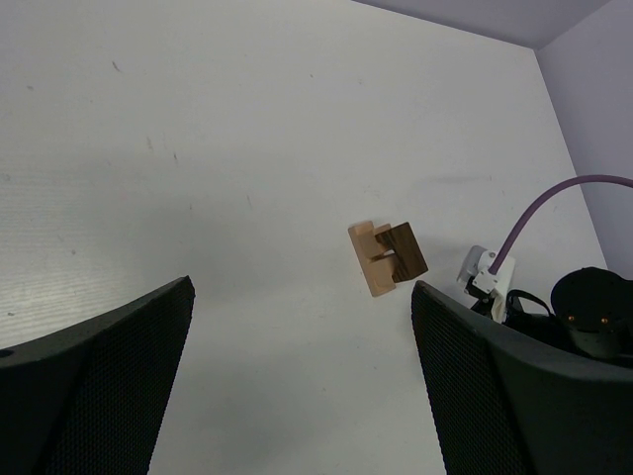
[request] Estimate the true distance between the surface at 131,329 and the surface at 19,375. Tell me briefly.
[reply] ~37 mm
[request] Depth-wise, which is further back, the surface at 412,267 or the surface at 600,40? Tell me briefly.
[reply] Probably the surface at 600,40.
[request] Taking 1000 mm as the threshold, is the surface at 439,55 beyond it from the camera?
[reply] No.
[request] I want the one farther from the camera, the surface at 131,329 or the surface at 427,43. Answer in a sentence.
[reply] The surface at 427,43 is further away.
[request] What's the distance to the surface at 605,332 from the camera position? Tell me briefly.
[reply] Roughly 303 mm.
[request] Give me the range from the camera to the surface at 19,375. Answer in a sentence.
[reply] Its depth is about 64 mm.
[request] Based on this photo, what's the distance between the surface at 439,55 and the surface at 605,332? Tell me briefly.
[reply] About 538 mm.
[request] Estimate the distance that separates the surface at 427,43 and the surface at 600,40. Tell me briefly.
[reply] Somewhere around 401 mm.
